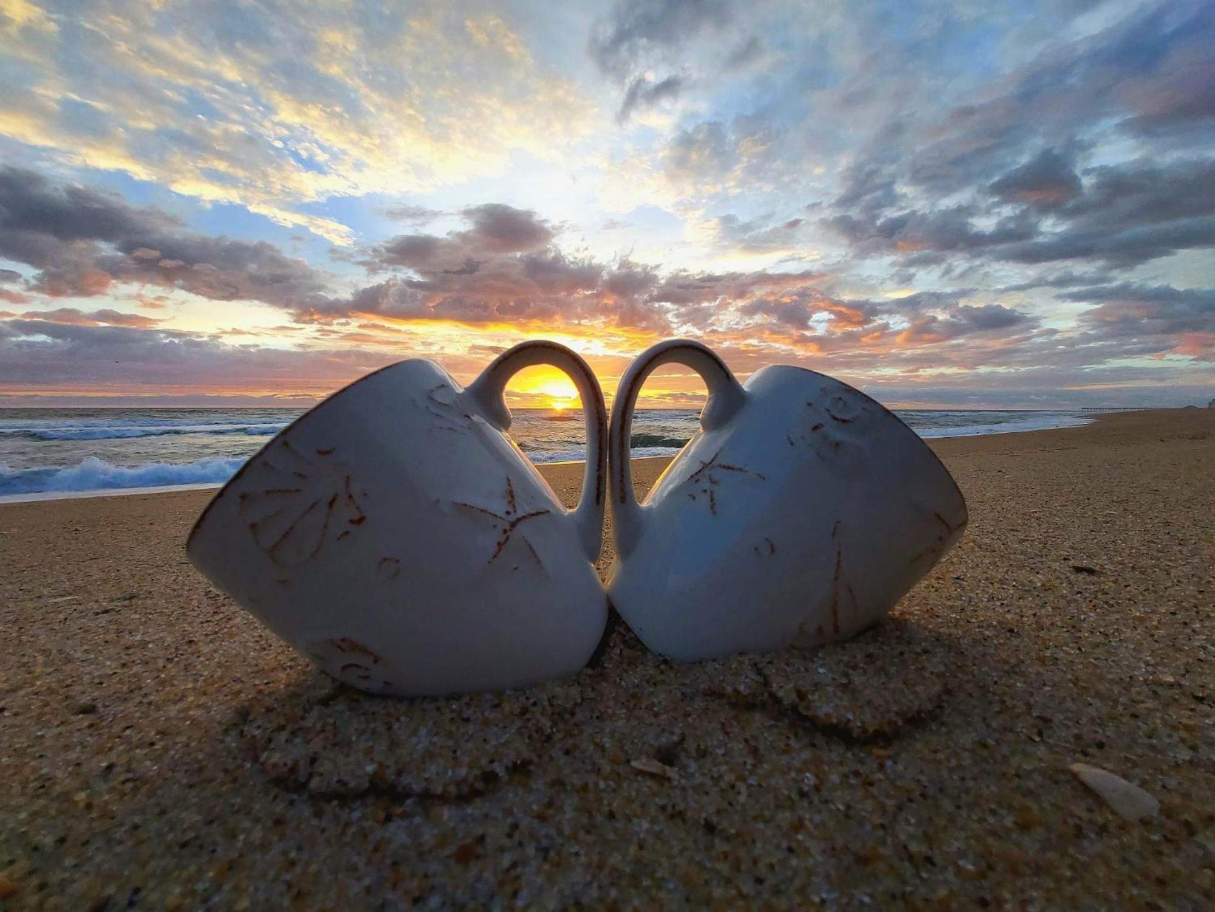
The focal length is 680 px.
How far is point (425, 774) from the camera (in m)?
0.178
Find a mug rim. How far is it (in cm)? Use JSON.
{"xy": [280, 435], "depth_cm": 18.8}
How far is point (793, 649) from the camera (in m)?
0.226
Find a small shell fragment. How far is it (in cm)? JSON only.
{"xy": [1116, 791], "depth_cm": 16.9}
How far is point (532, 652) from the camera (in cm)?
21.1
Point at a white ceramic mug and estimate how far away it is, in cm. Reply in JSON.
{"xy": [417, 535], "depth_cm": 19.4}
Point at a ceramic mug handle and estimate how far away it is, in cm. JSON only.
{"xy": [590, 413], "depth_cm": 24.7}
